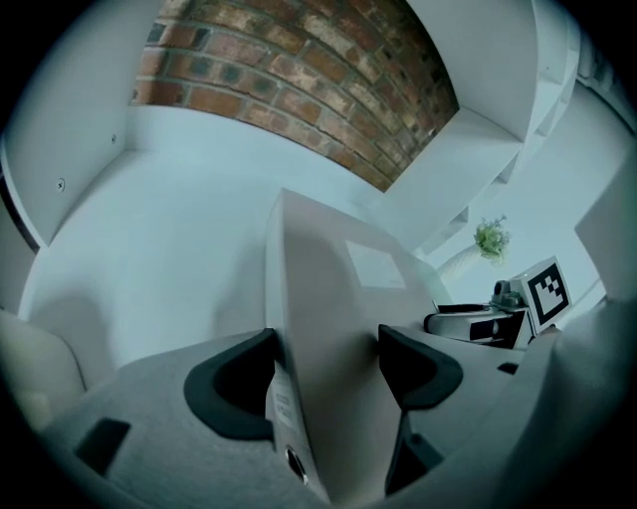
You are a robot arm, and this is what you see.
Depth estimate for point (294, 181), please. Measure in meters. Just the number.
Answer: 0.336
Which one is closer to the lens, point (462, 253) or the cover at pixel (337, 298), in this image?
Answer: cover at pixel (337, 298)
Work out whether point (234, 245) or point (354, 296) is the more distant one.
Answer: point (234, 245)
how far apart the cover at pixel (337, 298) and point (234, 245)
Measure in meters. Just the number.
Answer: 0.130
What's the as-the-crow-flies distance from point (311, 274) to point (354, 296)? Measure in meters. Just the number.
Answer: 0.041
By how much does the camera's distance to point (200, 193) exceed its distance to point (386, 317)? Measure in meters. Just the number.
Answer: 0.045
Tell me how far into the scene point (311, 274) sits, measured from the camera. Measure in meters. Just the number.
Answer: 0.114
